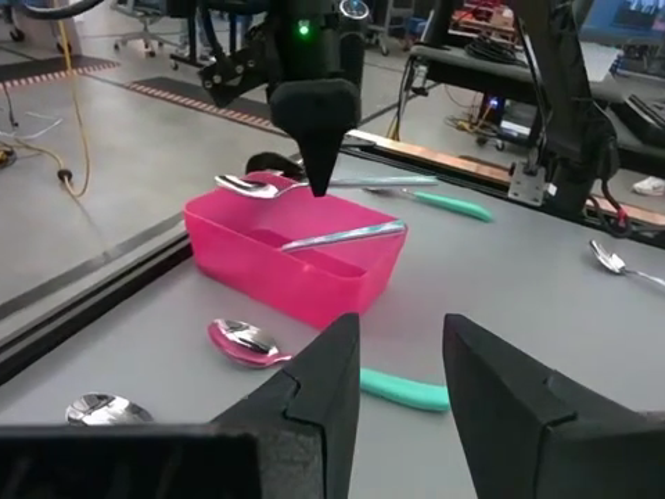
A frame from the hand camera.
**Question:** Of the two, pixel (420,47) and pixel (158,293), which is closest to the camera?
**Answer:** pixel (158,293)

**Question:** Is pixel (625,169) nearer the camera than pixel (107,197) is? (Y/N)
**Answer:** Y.

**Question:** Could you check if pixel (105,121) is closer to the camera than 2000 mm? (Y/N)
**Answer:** N.

